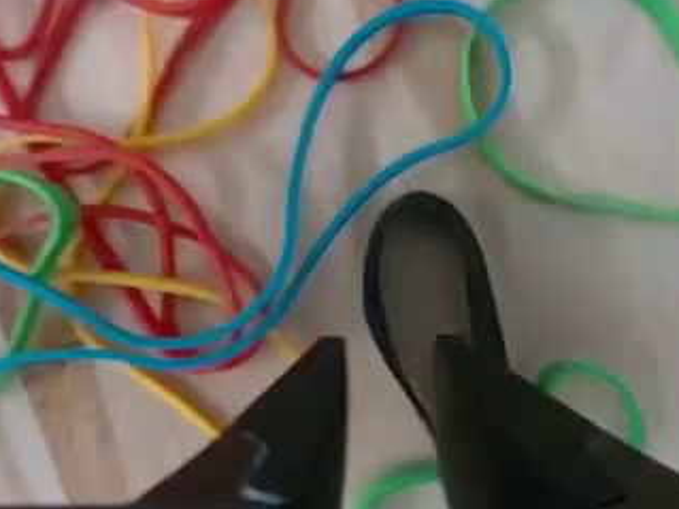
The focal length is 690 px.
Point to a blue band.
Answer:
[292, 226]

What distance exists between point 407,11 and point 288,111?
0.102ft

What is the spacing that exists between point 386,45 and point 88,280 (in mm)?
77

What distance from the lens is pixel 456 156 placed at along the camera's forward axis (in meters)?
0.14

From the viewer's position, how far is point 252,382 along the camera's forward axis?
0.471 feet

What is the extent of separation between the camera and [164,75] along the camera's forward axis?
14.1cm

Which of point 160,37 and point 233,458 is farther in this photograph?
point 160,37

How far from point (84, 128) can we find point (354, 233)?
0.196 ft

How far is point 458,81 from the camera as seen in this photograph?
0.460 feet

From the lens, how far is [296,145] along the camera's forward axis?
14.1 centimetres

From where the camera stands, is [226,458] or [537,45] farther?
[537,45]

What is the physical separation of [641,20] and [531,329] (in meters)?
0.07

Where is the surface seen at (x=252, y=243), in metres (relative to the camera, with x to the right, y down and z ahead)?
(-0.018, -0.002, 0.143)

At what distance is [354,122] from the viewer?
141 millimetres

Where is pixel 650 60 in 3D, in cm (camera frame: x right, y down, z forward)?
(6.3, -3.9, 13.9)

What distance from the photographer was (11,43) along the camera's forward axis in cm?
14.3

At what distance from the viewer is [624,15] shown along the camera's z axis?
139 mm
